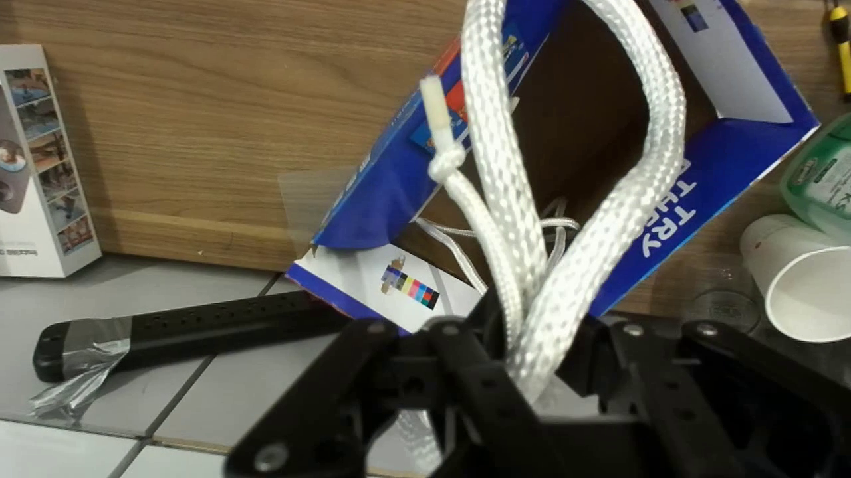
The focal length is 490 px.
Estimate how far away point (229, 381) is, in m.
0.435
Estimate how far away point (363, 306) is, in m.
0.321
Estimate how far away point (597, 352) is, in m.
0.139
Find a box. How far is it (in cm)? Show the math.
Pixel: (48, 238)
Opposite edges: (50, 76), (50, 277)
Span in pixels = 277 - 76 = 201 px
Real span ~ 20.7 cm
Depth = focal length * real span / span in pixels = 490 * 20.7 / 201 = 50.5 cm
